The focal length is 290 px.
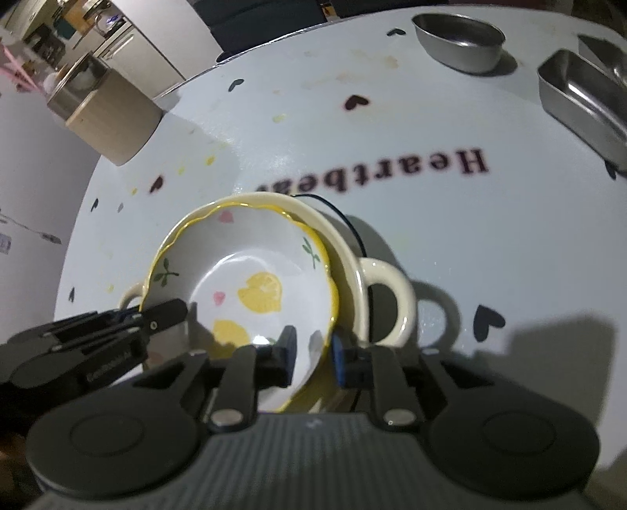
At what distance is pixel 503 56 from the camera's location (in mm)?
255

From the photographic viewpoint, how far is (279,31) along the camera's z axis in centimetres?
65.0

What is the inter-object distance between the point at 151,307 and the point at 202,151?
0.285m

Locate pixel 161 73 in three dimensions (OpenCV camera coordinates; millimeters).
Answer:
(-1212, -1551, 1631)

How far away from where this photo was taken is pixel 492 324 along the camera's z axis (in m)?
0.199

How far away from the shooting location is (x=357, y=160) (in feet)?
0.926

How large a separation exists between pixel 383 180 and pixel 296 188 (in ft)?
0.303

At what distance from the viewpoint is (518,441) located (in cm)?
4.1

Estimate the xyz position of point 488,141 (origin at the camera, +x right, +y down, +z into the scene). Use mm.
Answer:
(179, -135, 238)

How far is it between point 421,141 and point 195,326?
27.4cm

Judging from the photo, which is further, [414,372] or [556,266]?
[556,266]

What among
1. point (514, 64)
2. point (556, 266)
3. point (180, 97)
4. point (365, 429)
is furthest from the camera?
point (180, 97)

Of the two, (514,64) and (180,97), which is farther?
(180,97)

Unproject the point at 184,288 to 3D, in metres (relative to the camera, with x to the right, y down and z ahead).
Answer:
(-0.101, 0.013, 0.207)

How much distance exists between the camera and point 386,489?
3.8 centimetres

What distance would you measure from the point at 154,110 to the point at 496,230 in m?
0.562

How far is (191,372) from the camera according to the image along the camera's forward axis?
0.075 metres

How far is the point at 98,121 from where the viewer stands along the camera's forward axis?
333mm

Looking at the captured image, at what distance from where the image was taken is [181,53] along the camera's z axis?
148.9 centimetres

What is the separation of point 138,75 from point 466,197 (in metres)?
2.560

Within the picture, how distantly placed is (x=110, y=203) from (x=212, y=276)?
1.402 ft

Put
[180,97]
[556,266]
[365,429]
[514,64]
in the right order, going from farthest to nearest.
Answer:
[180,97]
[514,64]
[556,266]
[365,429]

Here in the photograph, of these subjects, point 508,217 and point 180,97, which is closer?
point 508,217
